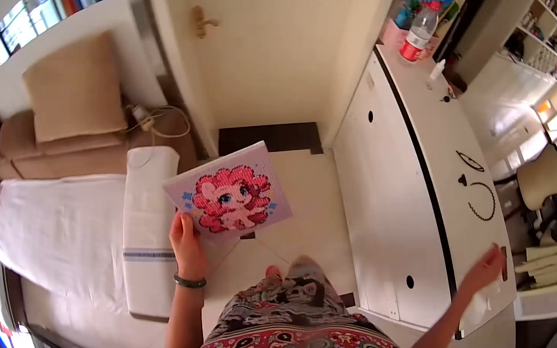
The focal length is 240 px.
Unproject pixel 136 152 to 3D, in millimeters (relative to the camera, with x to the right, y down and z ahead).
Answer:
(-683, -80, 986)

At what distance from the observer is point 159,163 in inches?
38.90

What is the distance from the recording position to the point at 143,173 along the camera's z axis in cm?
96.4

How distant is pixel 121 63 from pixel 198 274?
930 mm

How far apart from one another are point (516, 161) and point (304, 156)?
14.210 feet

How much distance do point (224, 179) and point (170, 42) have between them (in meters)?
0.77

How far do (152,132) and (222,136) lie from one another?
875 millimetres

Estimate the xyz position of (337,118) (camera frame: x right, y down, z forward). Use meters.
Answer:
(0.367, -0.347, 1.432)

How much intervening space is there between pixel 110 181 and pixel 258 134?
1.20 m

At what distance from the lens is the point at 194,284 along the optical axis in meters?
0.40

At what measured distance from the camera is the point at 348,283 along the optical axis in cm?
145.1

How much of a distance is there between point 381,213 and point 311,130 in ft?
3.10

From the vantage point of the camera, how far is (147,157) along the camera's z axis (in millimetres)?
985

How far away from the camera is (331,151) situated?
5.533 ft

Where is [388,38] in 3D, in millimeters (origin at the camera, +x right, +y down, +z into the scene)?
(466, -580, 816)

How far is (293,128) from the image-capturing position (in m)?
1.76

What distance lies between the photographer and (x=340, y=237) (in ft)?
5.85

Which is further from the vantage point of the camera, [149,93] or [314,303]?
[149,93]

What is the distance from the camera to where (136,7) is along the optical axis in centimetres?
61.3
